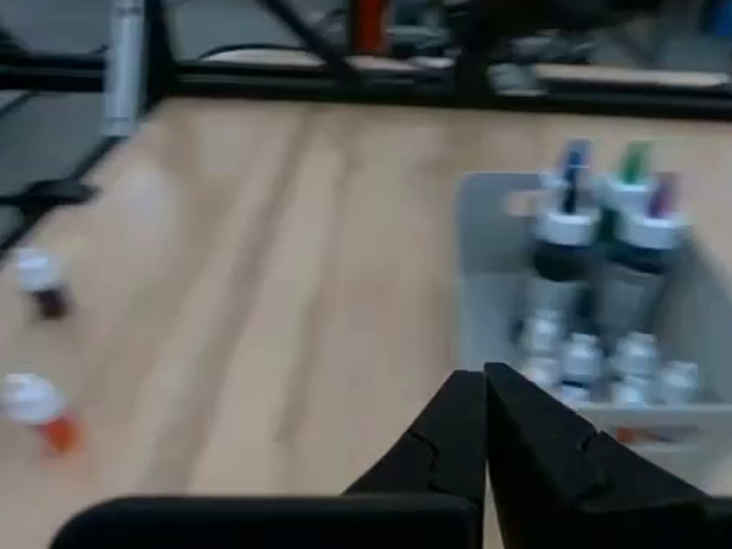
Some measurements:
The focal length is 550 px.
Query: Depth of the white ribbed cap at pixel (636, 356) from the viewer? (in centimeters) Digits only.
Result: 29.3
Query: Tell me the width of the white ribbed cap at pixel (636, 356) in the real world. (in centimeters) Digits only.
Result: 2.3
